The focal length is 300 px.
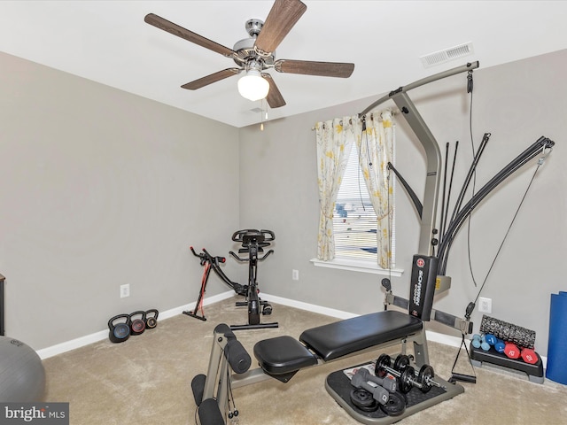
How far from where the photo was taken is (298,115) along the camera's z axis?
383 cm

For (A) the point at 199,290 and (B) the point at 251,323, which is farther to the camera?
(A) the point at 199,290

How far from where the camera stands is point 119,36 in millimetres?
2166

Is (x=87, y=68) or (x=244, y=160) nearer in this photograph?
(x=87, y=68)

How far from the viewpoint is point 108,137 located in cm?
300

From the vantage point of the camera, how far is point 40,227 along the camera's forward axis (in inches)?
101

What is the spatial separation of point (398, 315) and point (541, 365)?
109cm

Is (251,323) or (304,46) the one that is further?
(251,323)

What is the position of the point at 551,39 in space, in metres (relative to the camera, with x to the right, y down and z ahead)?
(1.94, -1.25, 2.19)

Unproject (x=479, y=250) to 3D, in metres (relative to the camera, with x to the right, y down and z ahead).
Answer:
(1.73, 0.33, 2.68)

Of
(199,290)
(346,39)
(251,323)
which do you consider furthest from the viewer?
(199,290)

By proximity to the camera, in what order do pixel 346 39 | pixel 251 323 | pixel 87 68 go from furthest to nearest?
pixel 251 323, pixel 87 68, pixel 346 39

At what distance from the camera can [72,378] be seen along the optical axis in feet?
7.33

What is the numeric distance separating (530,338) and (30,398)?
10.8 feet

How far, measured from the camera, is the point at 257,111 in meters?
3.72

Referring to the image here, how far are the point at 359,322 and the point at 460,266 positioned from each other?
4.38 feet

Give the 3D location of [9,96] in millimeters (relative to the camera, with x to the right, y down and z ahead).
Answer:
(-2168, -914, 2400)

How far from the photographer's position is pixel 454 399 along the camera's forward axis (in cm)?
199

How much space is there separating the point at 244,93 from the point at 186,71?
1.21 metres

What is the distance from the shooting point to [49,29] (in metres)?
2.09

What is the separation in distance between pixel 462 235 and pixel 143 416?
9.28 ft

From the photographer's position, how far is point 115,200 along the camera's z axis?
3061mm

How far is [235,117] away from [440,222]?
8.97 ft
